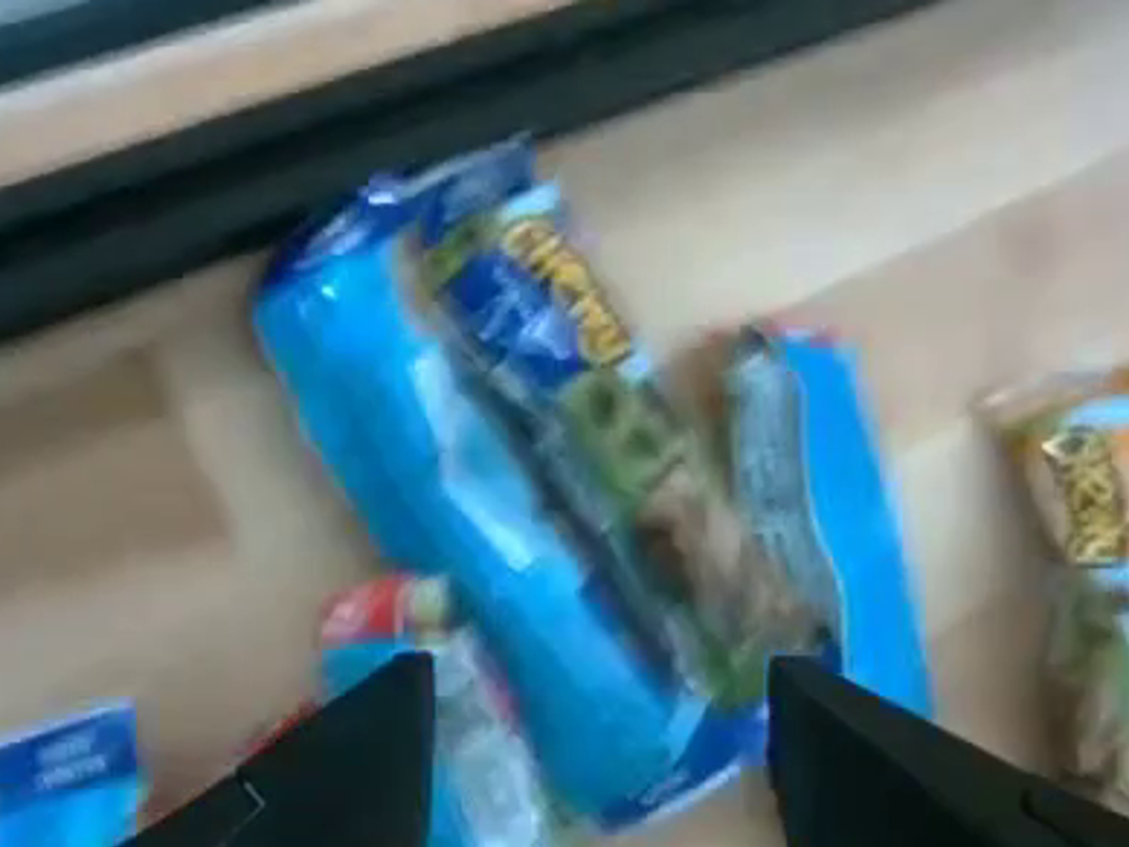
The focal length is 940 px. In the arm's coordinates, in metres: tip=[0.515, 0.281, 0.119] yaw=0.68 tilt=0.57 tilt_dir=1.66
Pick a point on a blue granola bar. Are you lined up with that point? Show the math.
Blue granola bar: at (509, 523)
Where the gripper would land: (462, 676)
Offset right in the picture ≈ 0.009 m
Offset up in the picture ≈ 0.027 m
Picture right, in the arm's axes = (cos(yaw), sin(yaw)) = (cos(0.68), sin(0.68)) = (0.778, 0.629)
Picture up, in the arm's axes = (-sin(yaw), cos(yaw)) = (-0.629, 0.778)
Move = offset right · picture right + offset up · picture up = 0.009 · (0.778, 0.629) + 0.027 · (-0.629, 0.778) = (-0.010, 0.027) m
New position = tip + move = (0.515, 0.281) + (-0.010, 0.027) = (0.505, 0.308) m
Length of the move = √((-0.010)² + 0.027²) = 0.029 m
Lined up (within 0.02 m)? 0.029 ≥ 0.02, so no
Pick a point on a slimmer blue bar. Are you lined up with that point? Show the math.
Slimmer blue bar: at (843, 540)
Where the gripper would land: (462, 676)
Offset right in the picture ≈ 0.082 m
Offset up in the picture ≈ 0.026 m
Picture right, in the arm's axes = (cos(yaw), sin(yaw)) = (cos(0.68), sin(0.68)) = (0.778, 0.629)
Picture up, in the arm's axes = (-sin(yaw), cos(yaw)) = (-0.629, 0.778)
Move = offset right · picture right + offset up · picture up = 0.082 · (0.778, 0.629) + 0.026 · (-0.629, 0.778) = (0.047, 0.072) m
New position = tip + move = (0.515, 0.281) + (0.047, 0.072) = (0.562, 0.353) m
Length of the move = √(0.047² + 0.072²) = 0.086 m
Lined up (within 0.02 m)? 0.086 ≥ 0.02, so no
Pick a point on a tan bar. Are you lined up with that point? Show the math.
Tan bar: at (1104, 552)
Where the gripper would land: (462, 676)
Offset right in the picture ≈ 0.152 m
Offset up in the picture ≈ 0.026 m
Picture right, in the arm's axes = (cos(yaw), sin(yaw)) = (cos(0.68), sin(0.68)) = (0.778, 0.629)
Picture up, in the arm's axes = (-sin(yaw), cos(yaw)) = (-0.629, 0.778)
Move = offset right · picture right + offset up · picture up = 0.152 · (0.778, 0.629) + 0.026 · (-0.629, 0.778) = (0.102, 0.116) m
New position = tip + move = (0.515, 0.281) + (0.102, 0.116) = (0.617, 0.397) m
Length of the move = √(0.102² + 0.116²) = 0.154 m
Lined up (within 0.02 m)? 0.154 ≥ 0.02, so no
